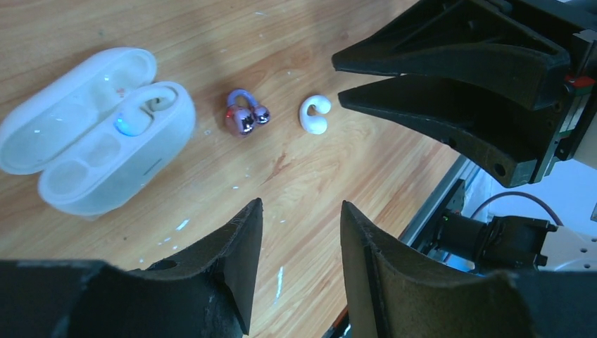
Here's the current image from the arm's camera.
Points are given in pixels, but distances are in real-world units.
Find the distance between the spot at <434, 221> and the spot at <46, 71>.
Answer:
0.471 meters
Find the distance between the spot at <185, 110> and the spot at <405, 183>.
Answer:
0.301 meters
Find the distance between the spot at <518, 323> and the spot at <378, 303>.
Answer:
0.044 meters
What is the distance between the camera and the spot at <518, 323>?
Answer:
0.033 meters
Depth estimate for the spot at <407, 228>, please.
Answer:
0.416 meters
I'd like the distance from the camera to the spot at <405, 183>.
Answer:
0.373 meters
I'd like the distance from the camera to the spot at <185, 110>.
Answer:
0.132 meters
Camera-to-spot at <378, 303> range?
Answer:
0.073 meters
